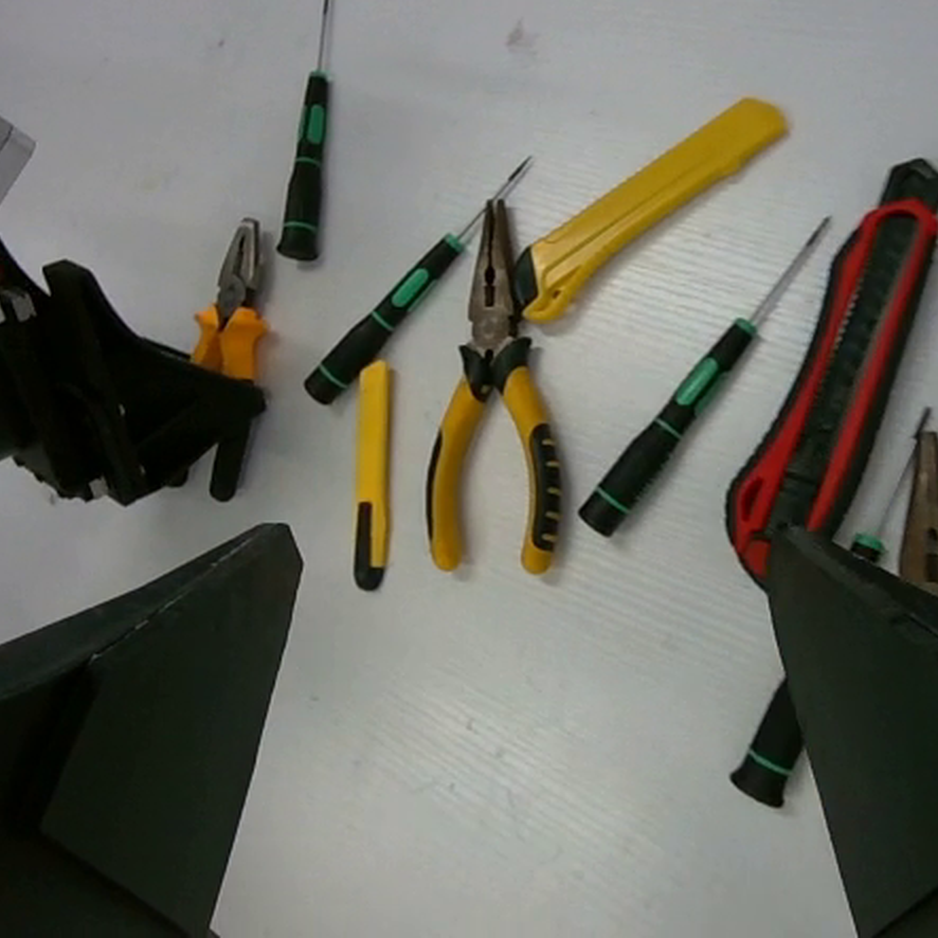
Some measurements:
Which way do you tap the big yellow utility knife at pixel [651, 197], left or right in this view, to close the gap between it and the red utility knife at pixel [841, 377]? Right
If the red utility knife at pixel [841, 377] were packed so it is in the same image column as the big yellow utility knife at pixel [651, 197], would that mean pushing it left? Yes
